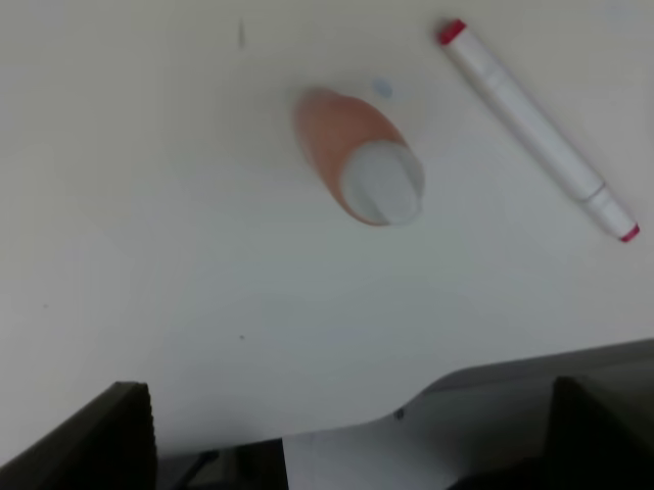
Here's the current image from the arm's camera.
how far ahead along the gripper direction is the upright pink bottle
[cm] Round it. Just the number.
15

Please give the three-axis offset from the jaws to the marker. [cm] Round it. Just the number. Count right and down and forward as positive.
9, -2, 17

Is the upright pink bottle positioned to the left or right of the gripper in this frame?
right

